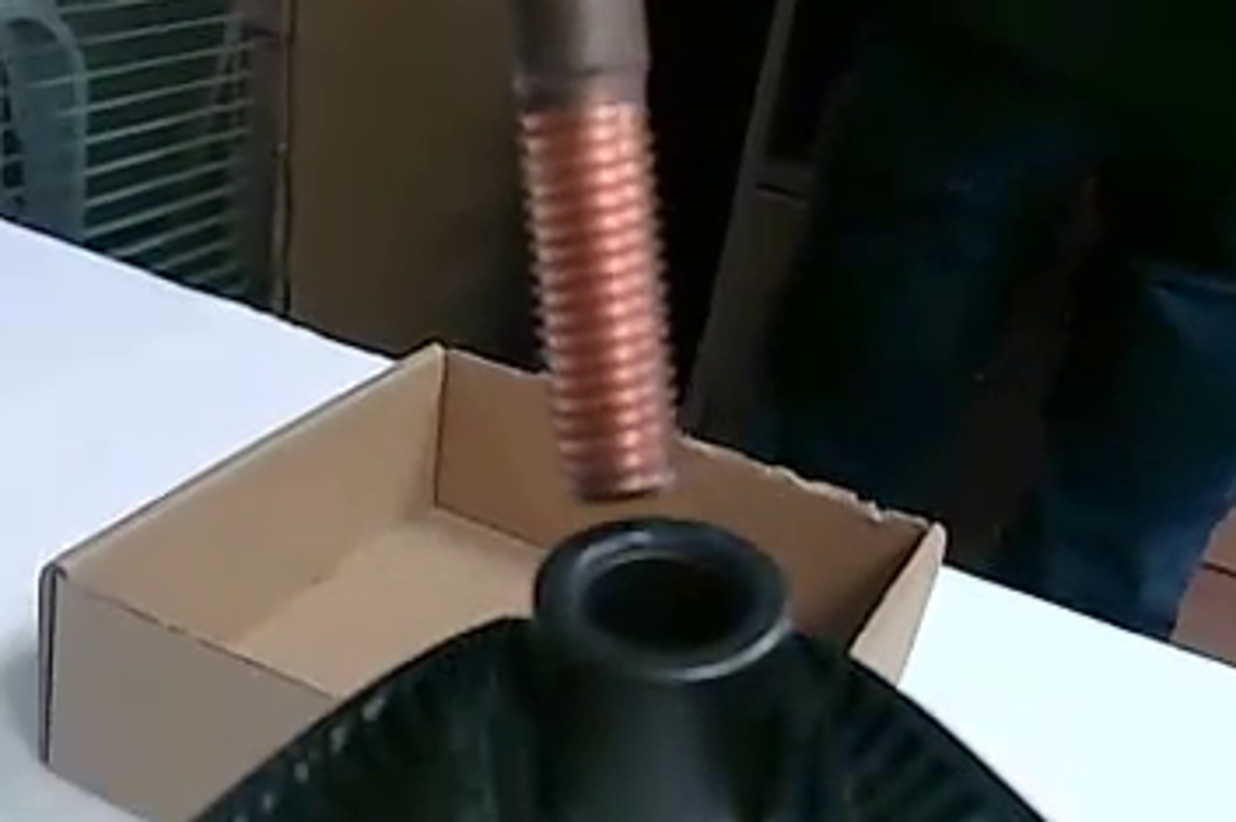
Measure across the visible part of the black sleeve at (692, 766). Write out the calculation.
Actual size ≈ 1.9 cm
Endpoints: (549, 764), (783, 768)
Apparent size = √((783 - 549)² + (768 - 764)²) = 234 px
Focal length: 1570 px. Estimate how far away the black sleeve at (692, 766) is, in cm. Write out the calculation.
Distance = focal length × actual size / apparent size = 1570 × 1.9 / 234 = 12.7 cm
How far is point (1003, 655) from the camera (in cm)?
47.1
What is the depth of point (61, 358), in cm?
49.4
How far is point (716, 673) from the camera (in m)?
0.12
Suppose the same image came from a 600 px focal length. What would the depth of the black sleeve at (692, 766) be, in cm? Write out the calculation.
Distance = focal length × actual size / apparent size = 600 × 1.9 / 234 = 4.9 cm
